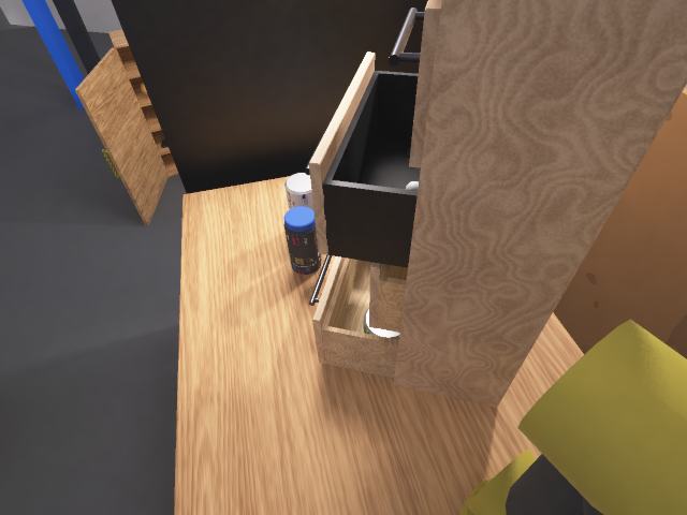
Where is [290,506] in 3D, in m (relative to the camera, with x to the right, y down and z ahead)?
(-0.075, 0.352, 0.581)

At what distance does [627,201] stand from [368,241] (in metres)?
0.759

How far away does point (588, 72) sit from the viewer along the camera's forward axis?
0.947 ft

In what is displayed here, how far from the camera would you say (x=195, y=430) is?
658mm

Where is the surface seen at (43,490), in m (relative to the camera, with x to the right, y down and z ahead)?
(-0.878, 0.684, 1.206)

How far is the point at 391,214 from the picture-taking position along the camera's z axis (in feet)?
1.442

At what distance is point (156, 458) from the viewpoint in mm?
1258

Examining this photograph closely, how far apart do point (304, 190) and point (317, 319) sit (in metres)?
0.313

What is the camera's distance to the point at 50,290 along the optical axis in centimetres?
172.8

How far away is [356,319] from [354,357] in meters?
0.111

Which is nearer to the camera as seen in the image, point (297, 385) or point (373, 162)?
point (373, 162)

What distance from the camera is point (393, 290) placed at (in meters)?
0.531

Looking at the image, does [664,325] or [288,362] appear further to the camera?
[664,325]

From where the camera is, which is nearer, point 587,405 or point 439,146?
point 587,405

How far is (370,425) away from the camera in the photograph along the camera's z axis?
0.655 metres

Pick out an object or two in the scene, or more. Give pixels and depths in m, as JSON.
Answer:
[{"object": "jar", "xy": [302, 240], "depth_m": 0.793}]

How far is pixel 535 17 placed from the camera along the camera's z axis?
273mm

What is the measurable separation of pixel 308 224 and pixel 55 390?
1.245 metres
